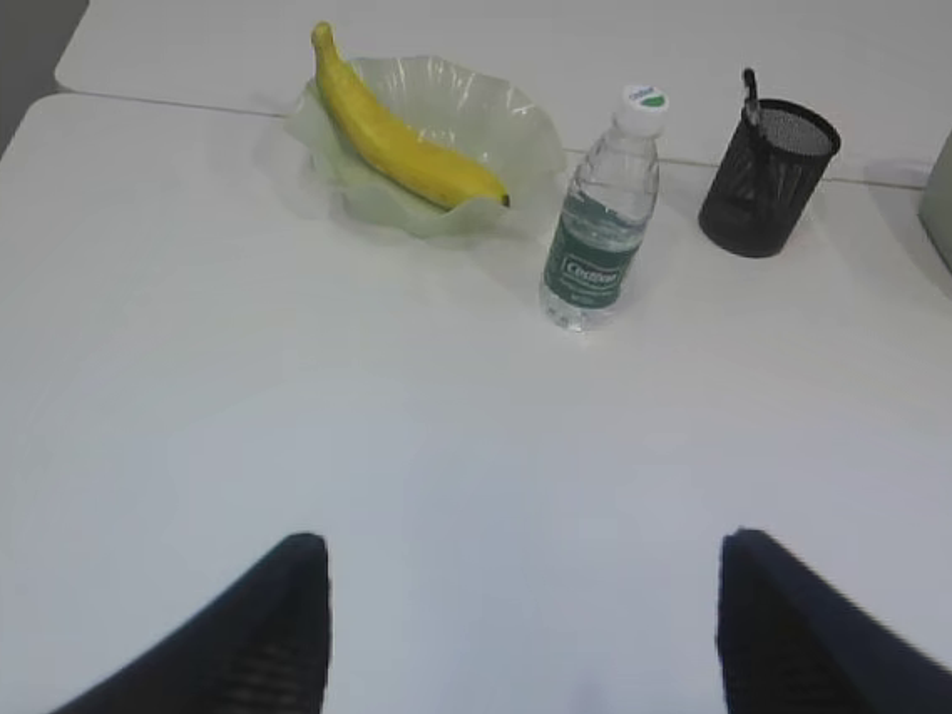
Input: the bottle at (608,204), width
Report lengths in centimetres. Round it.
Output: roughly 6 cm
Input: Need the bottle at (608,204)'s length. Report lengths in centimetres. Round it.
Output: roughly 17 cm
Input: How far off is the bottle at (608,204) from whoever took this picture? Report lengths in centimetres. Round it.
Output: roughly 53 cm
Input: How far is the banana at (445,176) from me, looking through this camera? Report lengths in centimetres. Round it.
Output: roughly 64 cm
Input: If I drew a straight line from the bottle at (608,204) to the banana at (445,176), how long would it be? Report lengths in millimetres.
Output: roughly 164 mm
